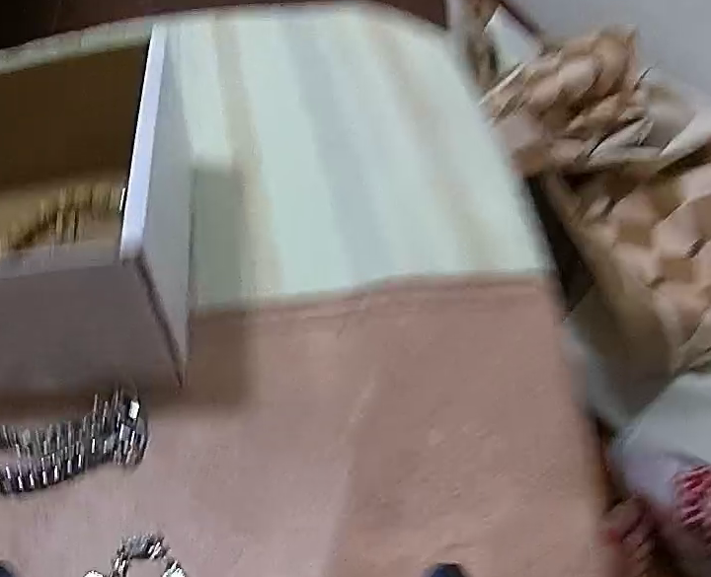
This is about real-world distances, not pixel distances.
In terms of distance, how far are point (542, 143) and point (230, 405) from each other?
0.460m

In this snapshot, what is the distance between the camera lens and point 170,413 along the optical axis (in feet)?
0.630

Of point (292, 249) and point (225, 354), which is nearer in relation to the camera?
point (225, 354)

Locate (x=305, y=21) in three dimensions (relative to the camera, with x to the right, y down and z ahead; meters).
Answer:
(-0.022, -0.160, 0.339)

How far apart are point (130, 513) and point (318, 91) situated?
219 millimetres

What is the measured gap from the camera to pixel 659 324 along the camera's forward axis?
0.506m

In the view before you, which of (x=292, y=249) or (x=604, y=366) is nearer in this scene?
(x=292, y=249)

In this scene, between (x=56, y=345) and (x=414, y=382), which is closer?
(x=56, y=345)

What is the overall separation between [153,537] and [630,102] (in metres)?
0.651

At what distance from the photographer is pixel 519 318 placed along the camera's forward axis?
226 millimetres

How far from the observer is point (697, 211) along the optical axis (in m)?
0.583

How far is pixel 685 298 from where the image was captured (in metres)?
0.527

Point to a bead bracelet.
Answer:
(65, 212)

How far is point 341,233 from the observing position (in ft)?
0.800

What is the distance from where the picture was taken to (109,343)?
0.174m

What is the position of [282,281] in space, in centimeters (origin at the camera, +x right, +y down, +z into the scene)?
(-2.7, -0.3, 22.8)

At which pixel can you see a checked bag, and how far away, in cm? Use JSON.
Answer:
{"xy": [658, 232], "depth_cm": 60.7}

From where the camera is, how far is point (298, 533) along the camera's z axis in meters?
0.172

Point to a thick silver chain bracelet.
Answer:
[40,451]

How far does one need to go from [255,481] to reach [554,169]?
0.499m
